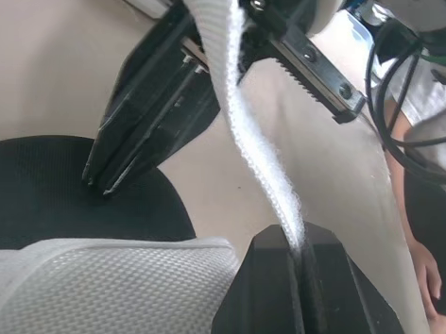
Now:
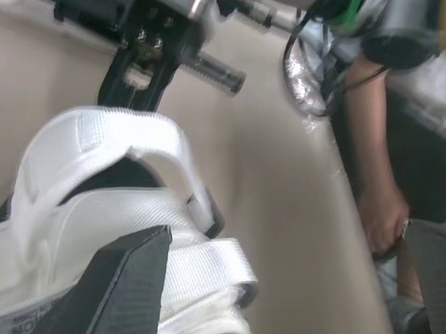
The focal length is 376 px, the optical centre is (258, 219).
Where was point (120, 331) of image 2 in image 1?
on the gripper
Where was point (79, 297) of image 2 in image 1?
on the gripper
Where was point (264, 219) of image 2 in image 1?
hidden
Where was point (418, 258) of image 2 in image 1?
on the gripper
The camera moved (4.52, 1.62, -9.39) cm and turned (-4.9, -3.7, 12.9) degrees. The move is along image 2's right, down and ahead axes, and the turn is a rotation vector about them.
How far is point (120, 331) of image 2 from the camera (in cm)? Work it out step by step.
Match in image 1: it moves with the camera, so can't triangulate
Depth by eye ≈ 6.7 cm
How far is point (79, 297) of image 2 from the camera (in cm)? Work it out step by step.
Match in image 1: it moves with the camera, so can't triangulate
Depth by eye ≈ 6.3 cm
